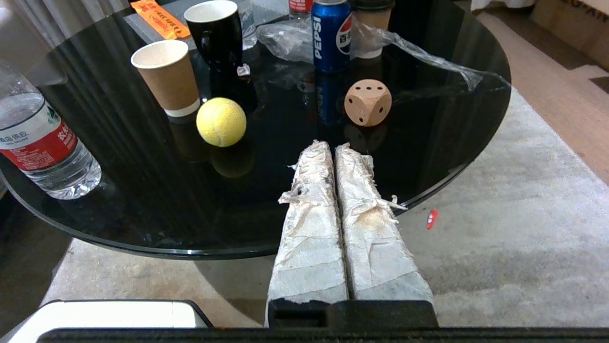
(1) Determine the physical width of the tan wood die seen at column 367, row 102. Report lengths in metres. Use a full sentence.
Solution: Side to side, the width of the tan wood die seen at column 367, row 102 is about 0.068 metres.
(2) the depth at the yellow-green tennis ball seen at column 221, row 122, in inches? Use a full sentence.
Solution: The distance from the camera to the yellow-green tennis ball seen at column 221, row 122 is 15.6 inches.
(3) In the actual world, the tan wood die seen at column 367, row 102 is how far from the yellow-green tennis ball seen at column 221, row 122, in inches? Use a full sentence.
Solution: A string stretched from the tan wood die seen at column 367, row 102 to the yellow-green tennis ball seen at column 221, row 122 would measure 7.7 inches.
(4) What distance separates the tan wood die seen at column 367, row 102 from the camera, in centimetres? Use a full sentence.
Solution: The camera sees the tan wood die seen at column 367, row 102 at a depth of 41.5 centimetres.
